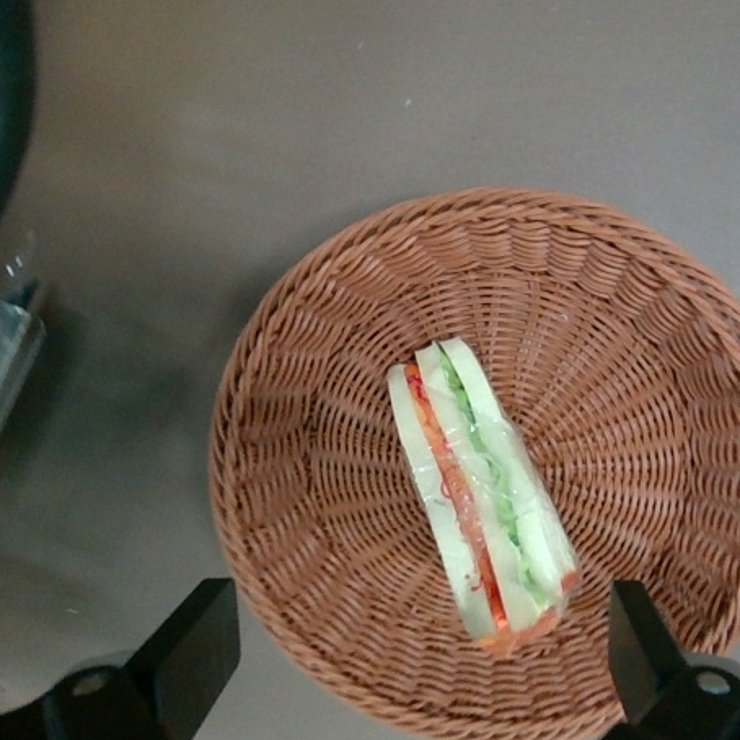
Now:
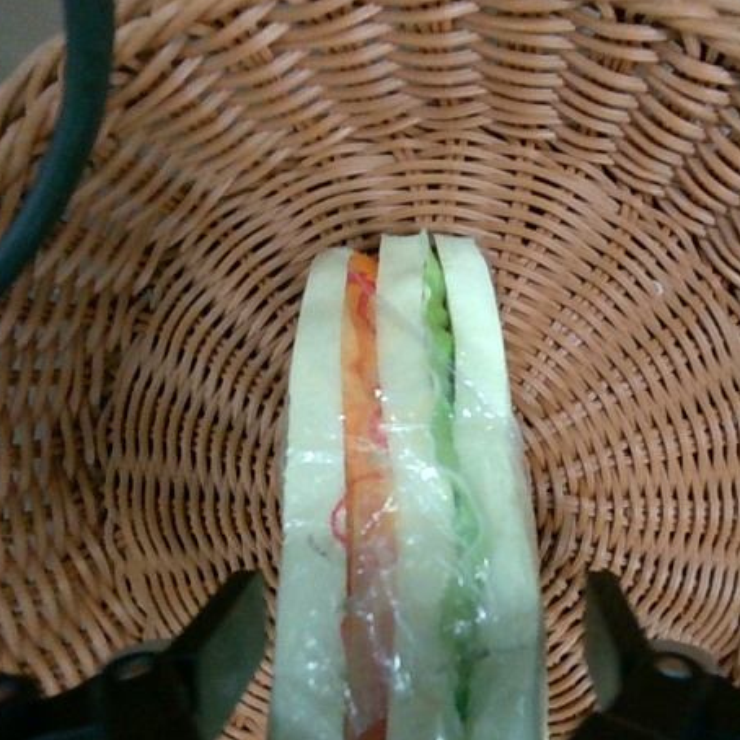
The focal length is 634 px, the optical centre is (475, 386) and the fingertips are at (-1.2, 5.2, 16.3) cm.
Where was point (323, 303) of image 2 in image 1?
[401, 397]
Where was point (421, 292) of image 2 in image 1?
[443, 375]
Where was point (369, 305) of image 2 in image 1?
[421, 391]
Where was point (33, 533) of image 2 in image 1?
[281, 491]
